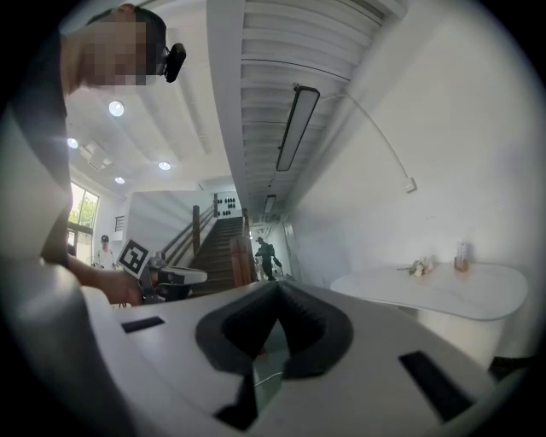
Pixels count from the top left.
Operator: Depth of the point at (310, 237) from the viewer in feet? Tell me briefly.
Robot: The point at (310, 237) has a depth from the camera of 8.5 feet.
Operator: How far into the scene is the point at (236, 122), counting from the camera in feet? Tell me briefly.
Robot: Along the camera's viewing axis, the point at (236, 122) is 3.7 feet out.
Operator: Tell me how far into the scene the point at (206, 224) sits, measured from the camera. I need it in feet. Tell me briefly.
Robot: From the lens, the point at (206, 224) is about 13.5 feet away.
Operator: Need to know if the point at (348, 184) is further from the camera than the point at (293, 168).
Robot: No.
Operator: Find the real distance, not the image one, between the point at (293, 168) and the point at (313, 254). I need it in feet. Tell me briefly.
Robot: Measured point to point, the point at (293, 168) and the point at (313, 254) are 5.9 feet apart.
